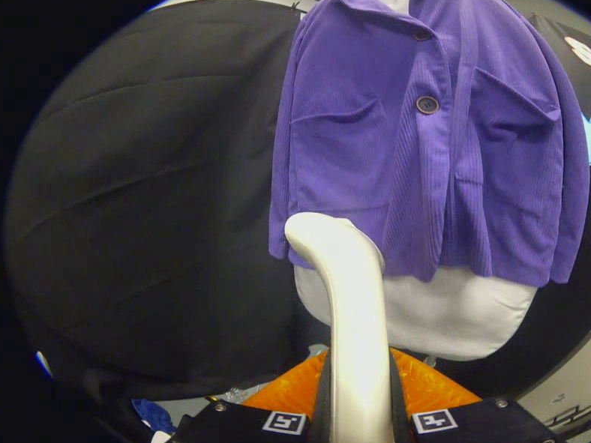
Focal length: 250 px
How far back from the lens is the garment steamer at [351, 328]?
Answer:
Maybe 10.6 cm.
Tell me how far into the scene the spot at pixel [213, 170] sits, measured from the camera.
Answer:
Its depth is about 81.5 cm.
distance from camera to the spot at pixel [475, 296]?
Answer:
Estimated at 19.8 cm.
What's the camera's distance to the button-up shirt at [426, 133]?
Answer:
It's about 19.1 cm away.
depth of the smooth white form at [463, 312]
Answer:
Approximately 21.0 cm.
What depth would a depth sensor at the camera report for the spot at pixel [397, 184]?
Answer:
Close to 23.4 cm.
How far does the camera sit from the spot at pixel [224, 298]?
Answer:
Looks like 90.5 cm.
